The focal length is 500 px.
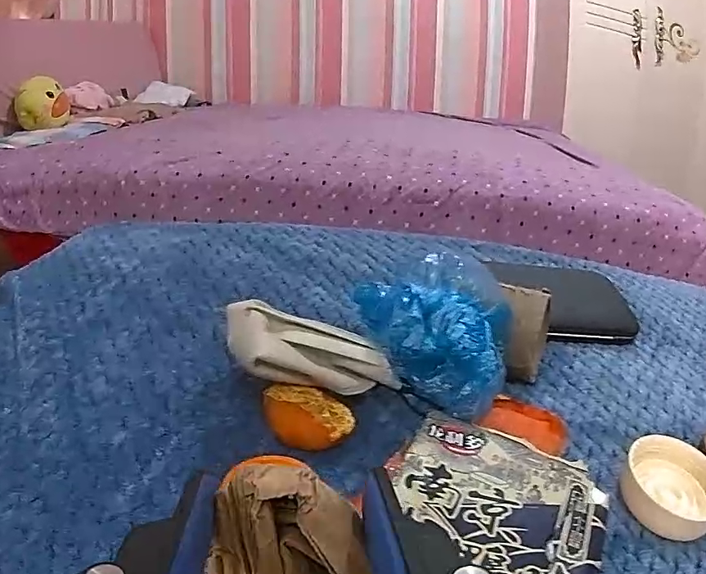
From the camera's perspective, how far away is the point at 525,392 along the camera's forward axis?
27.7cm

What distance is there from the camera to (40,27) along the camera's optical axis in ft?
5.443

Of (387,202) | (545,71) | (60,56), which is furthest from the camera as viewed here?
(545,71)

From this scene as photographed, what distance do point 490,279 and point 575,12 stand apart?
230.1cm

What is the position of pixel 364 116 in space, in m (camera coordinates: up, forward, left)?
(0.681, 1.949, -0.059)

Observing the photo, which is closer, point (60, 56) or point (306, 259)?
point (306, 259)

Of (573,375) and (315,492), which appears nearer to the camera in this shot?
(315,492)

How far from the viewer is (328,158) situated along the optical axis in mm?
1028

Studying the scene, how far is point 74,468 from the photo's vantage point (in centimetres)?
18.9

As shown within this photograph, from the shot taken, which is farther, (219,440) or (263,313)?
(263,313)

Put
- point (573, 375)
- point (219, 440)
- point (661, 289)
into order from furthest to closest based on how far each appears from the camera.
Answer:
point (661, 289) > point (573, 375) > point (219, 440)

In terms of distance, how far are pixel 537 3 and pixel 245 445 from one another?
3.001 metres

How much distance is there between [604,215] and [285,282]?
807 millimetres

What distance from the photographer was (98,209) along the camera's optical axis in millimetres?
1007

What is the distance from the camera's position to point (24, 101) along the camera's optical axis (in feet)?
4.804

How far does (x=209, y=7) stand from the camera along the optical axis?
2.584 metres

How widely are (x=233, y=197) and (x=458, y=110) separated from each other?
211.8 centimetres

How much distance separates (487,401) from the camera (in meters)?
0.233

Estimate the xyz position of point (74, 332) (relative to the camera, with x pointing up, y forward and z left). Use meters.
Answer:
(-0.025, 0.285, 0.176)

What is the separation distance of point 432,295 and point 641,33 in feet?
8.123

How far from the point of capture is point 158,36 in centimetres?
265.8

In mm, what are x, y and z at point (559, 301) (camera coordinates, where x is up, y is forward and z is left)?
(-7, 351, -152)

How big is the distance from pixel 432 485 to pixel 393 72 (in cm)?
281.6
